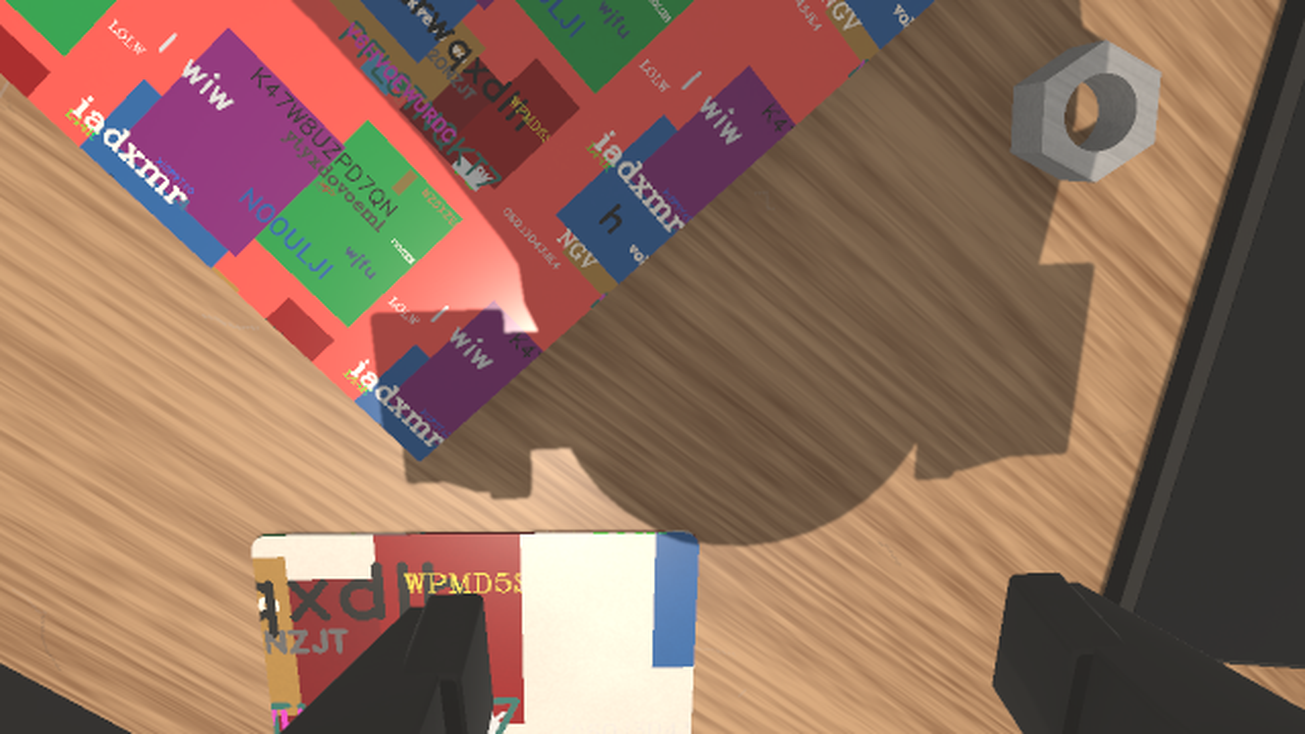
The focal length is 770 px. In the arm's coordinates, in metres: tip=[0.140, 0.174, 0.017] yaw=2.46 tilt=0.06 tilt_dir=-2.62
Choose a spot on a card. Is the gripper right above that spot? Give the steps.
Card: pixel (549, 618)
Where the gripper would land: (705, 500)
Error right in the image ≈ -0.032 m
Error up in the image ≈ -0.024 m
Image right, in the arm's axes = (cos(yaw), sin(yaw)) = (cos(2.46), sin(2.46)) = (-0.777, 0.630)
Image up, in the arm's axes = (-sin(yaw), cos(yaw)) = (-0.630, -0.777)
Move = error right * image right + error up * image up = -0.032 * (-0.777, 0.630) + (-0.024) * (-0.630, -0.777) = (0.040, -0.002) m
New position = tip + move = (0.140, 0.174) + (0.040, -0.002) = (0.180, 0.172) m
Distance to move = sqrt(0.040^2 + (-0.002)^2) = 0.040 m
Lined up (within 0.02 m)? 0.040 >= 0.02, so no
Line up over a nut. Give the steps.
Nut: pixel (1116, 117)
Where the gripper would land: (705, 500)
Error right in the image ≈ 0.069 m
Error up in the image ≈ 0.070 m
Image right, in the arm's axes = (cos(yaw), sin(yaw)) = (cos(2.46), sin(2.46)) = (-0.777, 0.630)
Image up, in the arm's axes = (-sin(yaw), cos(yaw)) = (-0.630, -0.777)
Move = error right * image right + error up * image up = 0.069 * (-0.777, 0.630) + 0.070 * (-0.630, -0.777) = (-0.098, -0.011) m
New position = tip + move = (0.140, 0.174) + (-0.098, -0.011) = (0.042, 0.163) m
Distance to move = sqrt((-0.098)^2 + (-0.011)^2) = 0.099 m
Lined up to begin with (within 0.02 m)? 0.099 >= 0.02, so no
